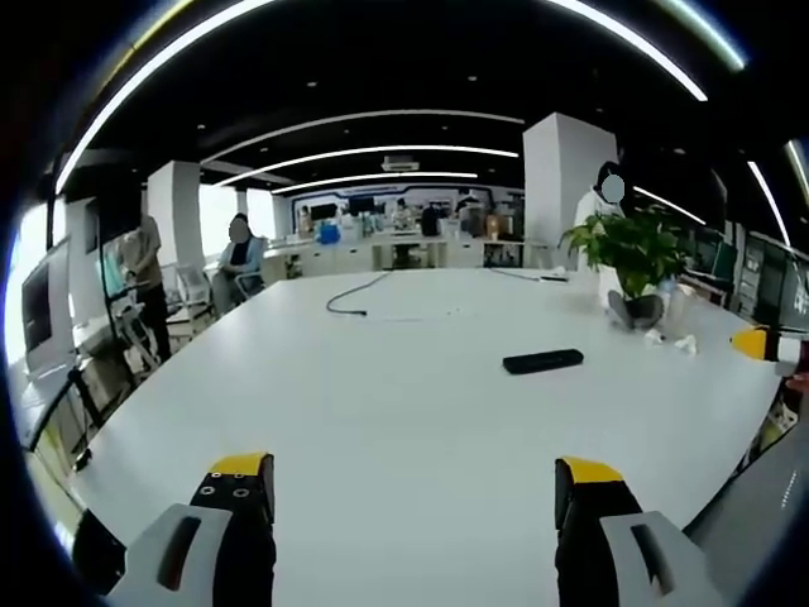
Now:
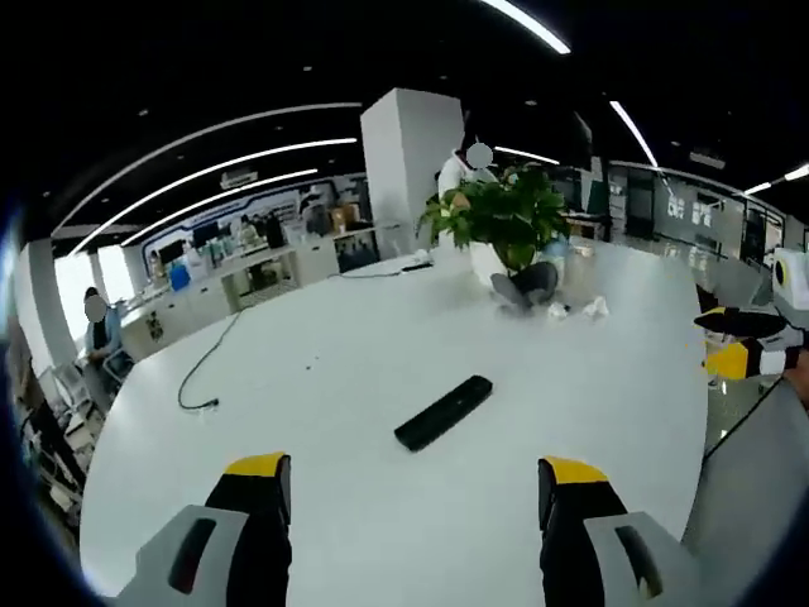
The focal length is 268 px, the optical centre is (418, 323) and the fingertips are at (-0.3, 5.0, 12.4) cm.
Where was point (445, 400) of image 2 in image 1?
[548, 354]
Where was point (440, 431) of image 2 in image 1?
[537, 370]
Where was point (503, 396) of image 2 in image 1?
[589, 370]
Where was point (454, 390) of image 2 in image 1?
[557, 351]
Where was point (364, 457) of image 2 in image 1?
[474, 367]
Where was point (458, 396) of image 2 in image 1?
[558, 355]
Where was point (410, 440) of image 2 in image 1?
[512, 367]
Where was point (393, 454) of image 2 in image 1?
[497, 372]
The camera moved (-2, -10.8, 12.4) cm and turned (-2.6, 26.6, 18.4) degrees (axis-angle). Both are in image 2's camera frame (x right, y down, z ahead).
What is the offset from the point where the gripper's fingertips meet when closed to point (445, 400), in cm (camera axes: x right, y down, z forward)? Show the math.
In image 1: (548, 354)
Lens distortion: small
Corrected for the turn = (548, 354) rotated by (2.6, -26.6, -18.4) degrees = (417, 320)
Disparity in y = 320 − 400 = -80 px
Pixels from centre = 320 − 323 = -3 px
Depth = (focal length × move down − pixels from centre × move ahead) ÷ disparity = (268 × (-10.8) − (-3) × 12.4) ÷ (-80) = (-2894.4 − (-37.2)) ÷ (-80) = -2857.2 ÷ (-80) = 35.7 cm
Right of the camera ≈ 3.8 cm
Down from the camera ≈ 10.6 cm
From the fingertips = (right, down, depth) − fingertips = (3.8, 10.6, 35.7) − (-0.3, 5.0, 12.4) = (4.1, 5.6, 23.3) cm
Between the fingers? no
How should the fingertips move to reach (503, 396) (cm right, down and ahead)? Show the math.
In image 1: (589, 370)
Lens distortion: too large to triangulate
Estimated depth ≈ 34.9 cm
Right of the camera ≈ 11.9 cm
Down from the camera ≈ 10.1 cm
From the fingertips = (right, down, depth) − fingertips = (11.9, 10.1, 34.9) − (-0.3, 5.0, 12.4) = (12.2, 5.1, 22.5) cm
Between the fingers? no
